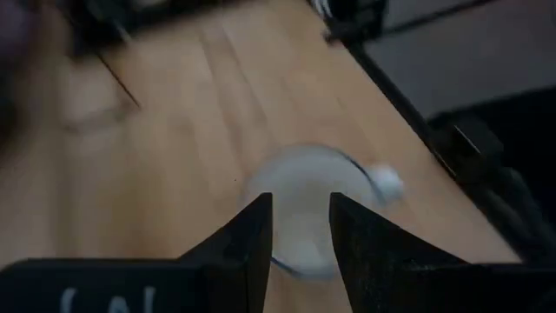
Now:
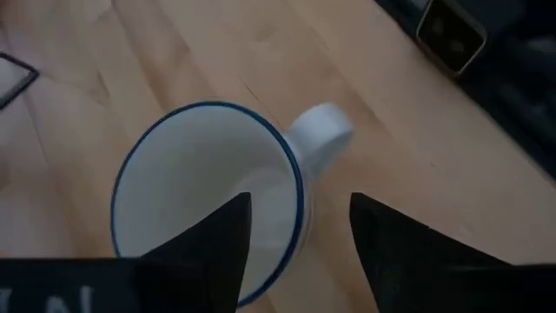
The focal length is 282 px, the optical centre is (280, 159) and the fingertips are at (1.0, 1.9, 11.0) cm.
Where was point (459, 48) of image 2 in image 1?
[461, 159]
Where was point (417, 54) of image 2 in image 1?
[432, 159]
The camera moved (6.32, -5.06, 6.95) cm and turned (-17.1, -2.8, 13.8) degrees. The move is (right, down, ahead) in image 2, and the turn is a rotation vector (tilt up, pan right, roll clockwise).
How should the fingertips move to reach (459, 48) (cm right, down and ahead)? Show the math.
Same point in image 1: (461, 159)
Lens distortion: small
With the camera's turn undone = (461, 159) rotated by (17.1, 2.8, -13.8) degrees = (479, 20)
Disparity in y = 20 − 48 = -28 px
Pixels from centre = 20 − 159 = -139 px
Depth = (focal length × move down − pixels from centre × move ahead) / disparity = (282 × (-5.06) − (-139) × 6.95) / (-28) = (-1426.92 − (-966.05)) / (-28) = -460.87 / (-28) = 16.5 cm
Right of the camera ≈ 10.6 cm
Down from the camera ≈ -6.6 cm
Offset = (right, down, depth) − fingertips = (10.6, -6.6, 16.5) − (1.0, 1.9, 11.0) = (9.6, -8.5, 5.5) cm
Is that point where the fingertips would close? no
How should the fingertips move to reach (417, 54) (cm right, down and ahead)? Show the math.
Same point in image 1: (432, 159)
Lens distortion: small
With the camera's turn undone = (432, 159) rotated by (17.1, 2.8, -13.8) degrees = (446, 29)
Disparity in x = 446 − 417 = 29 px
Pixels from centre = 446 − 280 = 166 px
Depth = (focal length × move right − pixels from centre × move ahead) / disparity = (282 × 6.32 − 166 × 6.95) / 29 = (1782.24 − 1153.7) / 29 = 628.54 / 29 = 21.7 cm
Right of the camera ≈ 10.7 cm
Down from the camera ≈ -8.1 cm
Offset = (right, down, depth) − fingertips = (10.7, -8.1, 21.7) − (1.0, 1.9, 11.0) = (9.7, -10.0, 10.7) cm
Is that point where the fingertips would close? no
